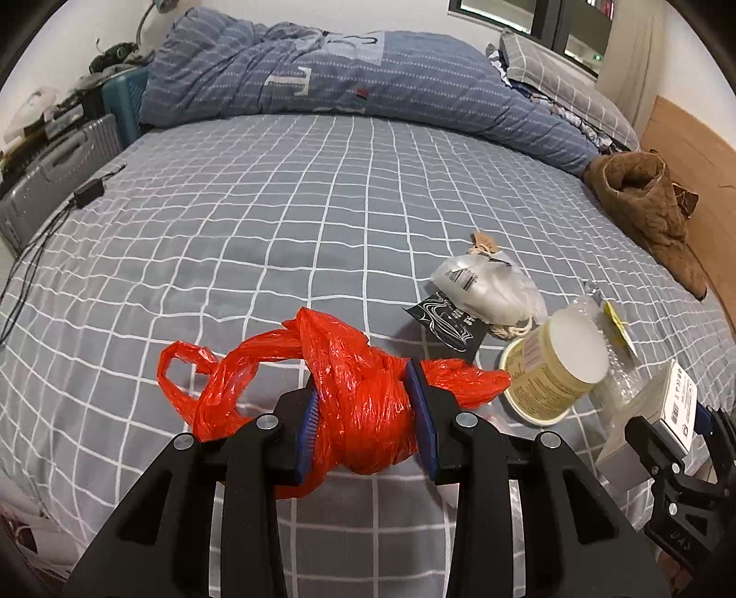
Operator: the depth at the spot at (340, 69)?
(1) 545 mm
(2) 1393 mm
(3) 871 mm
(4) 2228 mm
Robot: (1) 545 mm
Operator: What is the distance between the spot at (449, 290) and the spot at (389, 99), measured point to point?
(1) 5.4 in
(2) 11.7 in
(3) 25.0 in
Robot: (3) 25.0 in
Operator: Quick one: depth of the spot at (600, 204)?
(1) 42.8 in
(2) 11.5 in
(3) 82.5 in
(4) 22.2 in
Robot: (4) 22.2 in
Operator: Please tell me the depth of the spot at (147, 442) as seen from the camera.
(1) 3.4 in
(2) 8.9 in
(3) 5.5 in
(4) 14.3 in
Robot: (3) 5.5 in
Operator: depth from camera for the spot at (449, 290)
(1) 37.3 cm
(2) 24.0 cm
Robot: (2) 24.0 cm
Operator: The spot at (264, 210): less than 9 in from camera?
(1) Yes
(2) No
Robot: (2) No
